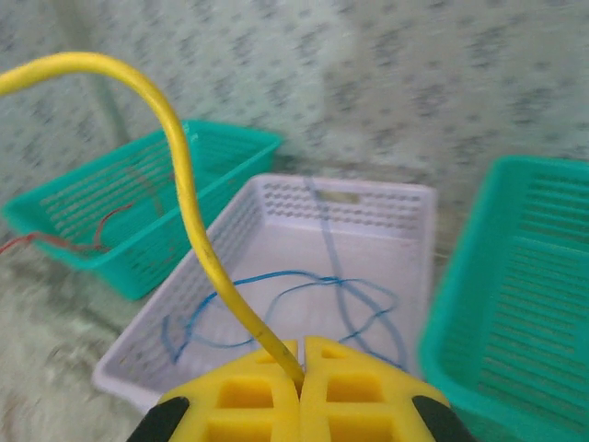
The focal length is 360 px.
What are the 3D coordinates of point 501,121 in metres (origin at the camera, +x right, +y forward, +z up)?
(0.257, 0.446, 0.126)

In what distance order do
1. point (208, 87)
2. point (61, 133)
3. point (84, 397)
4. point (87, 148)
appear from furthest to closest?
point (87, 148) → point (61, 133) → point (208, 87) → point (84, 397)

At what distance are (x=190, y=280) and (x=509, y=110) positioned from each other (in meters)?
0.430

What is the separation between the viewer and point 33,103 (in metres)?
0.662

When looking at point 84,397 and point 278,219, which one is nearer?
point 84,397

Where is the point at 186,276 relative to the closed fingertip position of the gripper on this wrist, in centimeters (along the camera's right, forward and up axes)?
(-12.1, 30.0, -2.5)

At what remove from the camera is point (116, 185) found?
0.611 meters

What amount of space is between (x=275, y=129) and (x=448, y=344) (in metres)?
0.454

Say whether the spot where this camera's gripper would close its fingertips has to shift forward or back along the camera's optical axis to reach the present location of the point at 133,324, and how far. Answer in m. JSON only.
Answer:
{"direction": "forward", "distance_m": 0.236}

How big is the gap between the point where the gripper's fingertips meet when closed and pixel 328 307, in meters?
0.335

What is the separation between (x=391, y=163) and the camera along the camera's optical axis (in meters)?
0.552

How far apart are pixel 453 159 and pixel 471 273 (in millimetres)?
231

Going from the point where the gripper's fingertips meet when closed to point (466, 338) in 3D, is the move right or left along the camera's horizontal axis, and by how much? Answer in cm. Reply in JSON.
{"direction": "right", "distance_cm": 15.1}

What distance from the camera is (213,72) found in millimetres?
613

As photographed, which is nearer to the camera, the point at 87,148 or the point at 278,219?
the point at 278,219

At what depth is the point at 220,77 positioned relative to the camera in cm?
61.2

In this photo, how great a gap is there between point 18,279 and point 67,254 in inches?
8.88

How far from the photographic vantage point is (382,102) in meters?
0.505

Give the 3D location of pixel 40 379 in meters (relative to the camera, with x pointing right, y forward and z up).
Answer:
(-0.279, 0.388, -0.173)

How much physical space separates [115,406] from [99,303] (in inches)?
6.34

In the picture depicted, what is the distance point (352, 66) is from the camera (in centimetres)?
49.7

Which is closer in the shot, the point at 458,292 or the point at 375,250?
the point at 458,292

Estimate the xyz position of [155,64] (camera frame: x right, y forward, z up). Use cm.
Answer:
(-26.1, 66.6, 29.2)

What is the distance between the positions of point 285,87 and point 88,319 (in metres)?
0.431

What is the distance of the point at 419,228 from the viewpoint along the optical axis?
1.568 ft

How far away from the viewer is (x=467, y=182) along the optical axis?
511mm

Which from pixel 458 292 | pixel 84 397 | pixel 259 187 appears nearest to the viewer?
pixel 458 292
